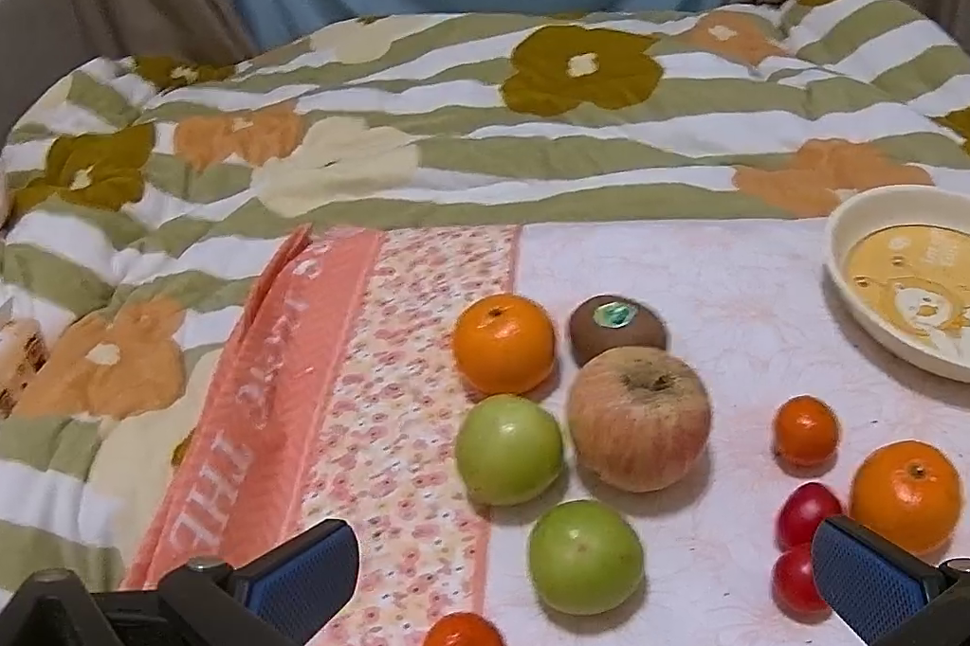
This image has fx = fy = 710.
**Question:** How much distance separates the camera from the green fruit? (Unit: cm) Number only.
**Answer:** 29.4

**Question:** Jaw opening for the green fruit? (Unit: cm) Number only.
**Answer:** 5.1

